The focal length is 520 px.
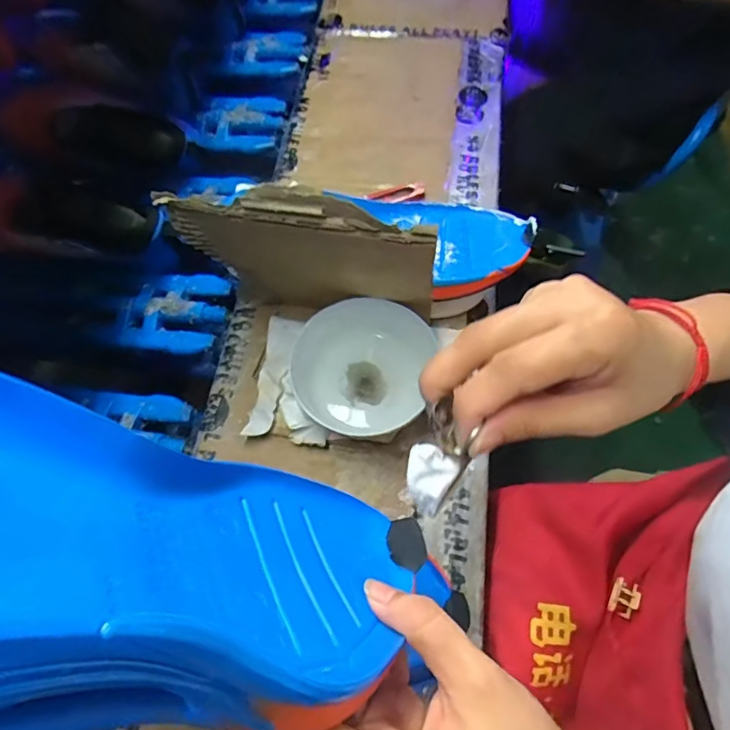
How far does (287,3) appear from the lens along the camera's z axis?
0.78 m

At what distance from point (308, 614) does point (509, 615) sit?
277mm

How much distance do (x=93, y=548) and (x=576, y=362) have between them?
18.0 centimetres

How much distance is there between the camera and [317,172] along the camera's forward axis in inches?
22.15

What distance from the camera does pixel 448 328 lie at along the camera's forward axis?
450 mm

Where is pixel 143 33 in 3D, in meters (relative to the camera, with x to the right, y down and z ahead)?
(-0.295, -0.442, 0.692)

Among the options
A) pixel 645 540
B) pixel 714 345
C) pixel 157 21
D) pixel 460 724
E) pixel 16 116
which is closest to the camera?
pixel 460 724

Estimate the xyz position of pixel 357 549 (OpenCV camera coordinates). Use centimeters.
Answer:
(-0.3, 8.8, 24.6)

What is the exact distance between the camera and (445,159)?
558 millimetres

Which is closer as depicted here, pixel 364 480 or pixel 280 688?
pixel 280 688

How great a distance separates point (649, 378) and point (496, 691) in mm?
139

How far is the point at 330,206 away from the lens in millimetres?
293

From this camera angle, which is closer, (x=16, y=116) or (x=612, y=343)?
(x=612, y=343)

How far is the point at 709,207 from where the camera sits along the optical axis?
136.2 centimetres

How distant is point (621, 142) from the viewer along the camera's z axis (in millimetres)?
792

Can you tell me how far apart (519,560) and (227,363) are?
0.977 feet

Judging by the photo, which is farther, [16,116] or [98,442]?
[16,116]

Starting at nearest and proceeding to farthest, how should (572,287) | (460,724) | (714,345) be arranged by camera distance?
(460,724) < (572,287) < (714,345)

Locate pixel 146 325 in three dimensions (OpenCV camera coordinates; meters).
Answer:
(-0.219, -0.040, 0.522)

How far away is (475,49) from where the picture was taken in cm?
64.8

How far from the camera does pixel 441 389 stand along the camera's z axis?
238mm

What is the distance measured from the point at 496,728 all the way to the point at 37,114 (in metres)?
0.73

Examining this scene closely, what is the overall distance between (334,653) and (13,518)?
11.2cm
